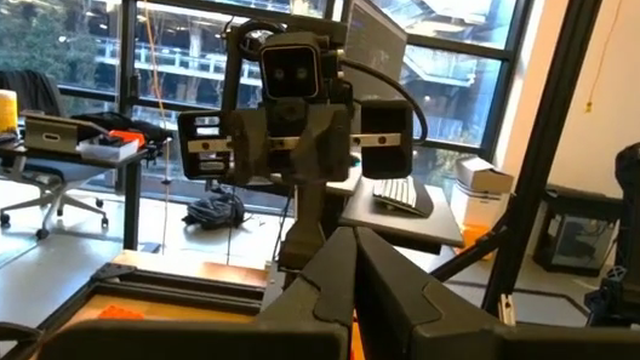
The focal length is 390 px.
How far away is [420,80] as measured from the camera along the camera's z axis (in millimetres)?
3535

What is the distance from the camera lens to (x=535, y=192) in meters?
0.656

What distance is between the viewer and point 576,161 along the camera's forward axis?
312.8cm

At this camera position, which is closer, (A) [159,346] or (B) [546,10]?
(A) [159,346]

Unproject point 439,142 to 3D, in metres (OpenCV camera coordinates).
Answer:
(1.108, -0.350, 3.640)

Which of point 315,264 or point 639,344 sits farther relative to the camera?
point 315,264

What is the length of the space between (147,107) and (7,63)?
1210mm

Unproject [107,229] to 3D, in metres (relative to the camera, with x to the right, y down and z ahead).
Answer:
(-1.597, 0.373, 2.915)

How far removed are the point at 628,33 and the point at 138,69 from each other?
393.1cm

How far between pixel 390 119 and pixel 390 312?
28.0cm

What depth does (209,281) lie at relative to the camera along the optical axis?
78.7cm

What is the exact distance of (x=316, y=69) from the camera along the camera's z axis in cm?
33.3

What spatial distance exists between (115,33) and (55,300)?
7.595 feet

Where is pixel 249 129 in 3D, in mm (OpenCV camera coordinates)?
(-61, -44, 338)

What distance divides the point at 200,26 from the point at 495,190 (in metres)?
2.892

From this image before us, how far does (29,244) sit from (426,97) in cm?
326.7

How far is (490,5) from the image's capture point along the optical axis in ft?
11.224

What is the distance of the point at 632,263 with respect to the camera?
69.9cm

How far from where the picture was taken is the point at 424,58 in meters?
3.499

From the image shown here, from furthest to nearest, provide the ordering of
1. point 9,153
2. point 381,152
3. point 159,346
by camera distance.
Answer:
point 9,153 > point 381,152 > point 159,346

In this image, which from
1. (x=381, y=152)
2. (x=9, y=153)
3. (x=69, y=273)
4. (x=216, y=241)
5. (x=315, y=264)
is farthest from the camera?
(x=216, y=241)

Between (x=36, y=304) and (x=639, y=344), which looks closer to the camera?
(x=639, y=344)

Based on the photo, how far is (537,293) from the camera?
2.928 m
